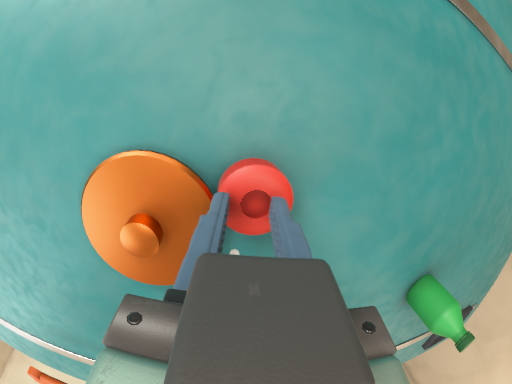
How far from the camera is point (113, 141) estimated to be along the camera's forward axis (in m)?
0.160

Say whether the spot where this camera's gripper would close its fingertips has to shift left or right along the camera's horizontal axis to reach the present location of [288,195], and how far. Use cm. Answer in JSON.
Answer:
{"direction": "right", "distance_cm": 3.0}

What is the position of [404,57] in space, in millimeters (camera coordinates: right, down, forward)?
(149, -135, 163)

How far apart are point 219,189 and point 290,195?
0.179 feet

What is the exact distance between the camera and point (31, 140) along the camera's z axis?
14.1cm

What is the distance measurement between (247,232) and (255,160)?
0.191 ft

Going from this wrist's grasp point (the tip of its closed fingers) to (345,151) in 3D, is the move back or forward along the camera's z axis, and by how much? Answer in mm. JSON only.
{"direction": "forward", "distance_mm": 23}

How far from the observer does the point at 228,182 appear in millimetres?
163

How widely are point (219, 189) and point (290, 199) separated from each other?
0.055 metres

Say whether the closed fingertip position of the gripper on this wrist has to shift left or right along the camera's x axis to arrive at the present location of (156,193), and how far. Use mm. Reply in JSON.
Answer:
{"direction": "left", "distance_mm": 77}

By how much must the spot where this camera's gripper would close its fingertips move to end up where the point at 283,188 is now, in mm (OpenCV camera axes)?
(25, -12, 1)

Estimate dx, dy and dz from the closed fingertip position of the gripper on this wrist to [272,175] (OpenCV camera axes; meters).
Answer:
(0.017, -0.022, -0.004)

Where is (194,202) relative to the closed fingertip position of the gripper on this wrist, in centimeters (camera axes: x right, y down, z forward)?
(-4.6, -0.1, 1.3)

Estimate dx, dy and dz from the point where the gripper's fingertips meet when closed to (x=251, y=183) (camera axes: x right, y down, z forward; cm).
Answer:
(0.1, -1.6, -0.5)

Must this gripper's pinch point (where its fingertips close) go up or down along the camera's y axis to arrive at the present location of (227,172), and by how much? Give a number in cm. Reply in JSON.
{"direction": "up", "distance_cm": 2.5}

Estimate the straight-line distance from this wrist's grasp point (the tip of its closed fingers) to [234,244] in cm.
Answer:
6.2

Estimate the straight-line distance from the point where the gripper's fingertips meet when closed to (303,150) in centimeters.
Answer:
6.6

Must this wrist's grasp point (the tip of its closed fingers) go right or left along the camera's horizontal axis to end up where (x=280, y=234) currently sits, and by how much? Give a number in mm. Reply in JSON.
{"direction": "right", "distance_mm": 18}

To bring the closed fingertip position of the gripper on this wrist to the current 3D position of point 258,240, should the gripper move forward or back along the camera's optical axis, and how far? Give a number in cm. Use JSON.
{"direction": "forward", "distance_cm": 4.5}

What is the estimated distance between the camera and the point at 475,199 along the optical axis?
254 mm
